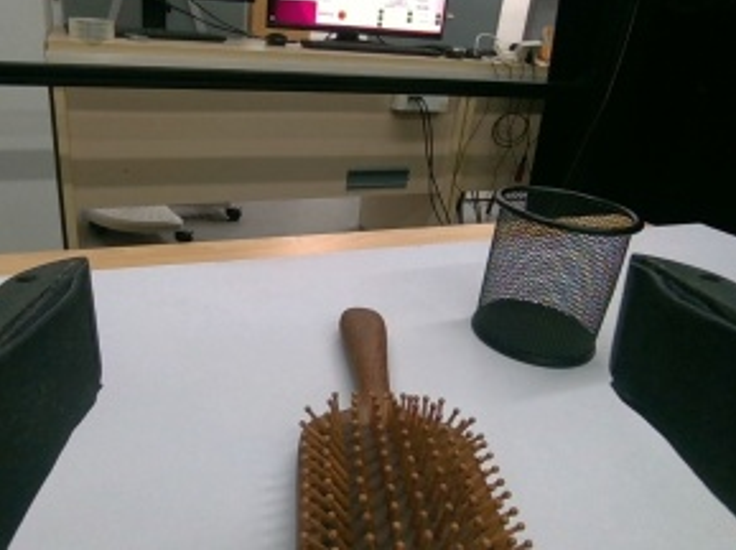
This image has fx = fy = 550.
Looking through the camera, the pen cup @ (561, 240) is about 0.33m away.
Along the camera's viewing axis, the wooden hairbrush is 0.22m out.
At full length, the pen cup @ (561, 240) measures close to 0.12m.
